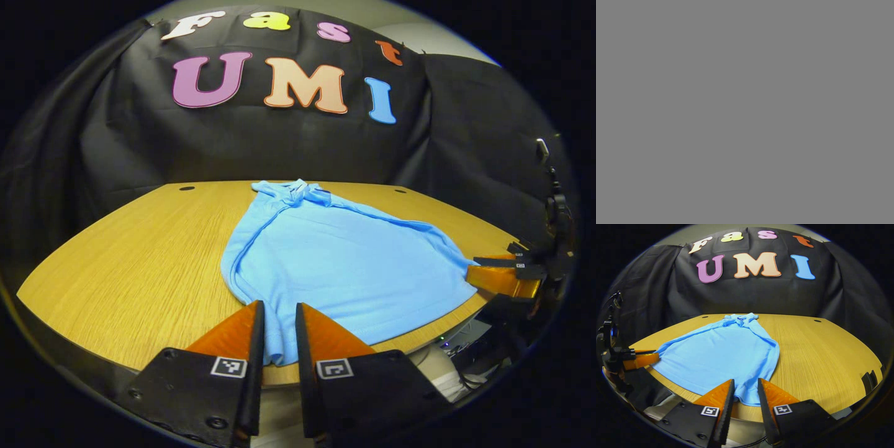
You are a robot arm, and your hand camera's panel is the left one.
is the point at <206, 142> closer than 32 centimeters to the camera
No.
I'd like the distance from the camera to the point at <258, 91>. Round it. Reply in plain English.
The range from the camera to the point at <258, 91> is 58 centimeters.
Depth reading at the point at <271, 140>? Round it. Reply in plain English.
Looking through the camera, the point at <271, 140> is about 69 centimeters away.
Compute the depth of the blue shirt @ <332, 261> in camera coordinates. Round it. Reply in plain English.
Measured from the camera, the blue shirt @ <332, 261> is 23 centimeters away.
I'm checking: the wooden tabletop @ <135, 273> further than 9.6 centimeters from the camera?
Yes.
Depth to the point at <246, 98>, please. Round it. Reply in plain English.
The camera depth at the point at <246, 98> is 59 centimeters.
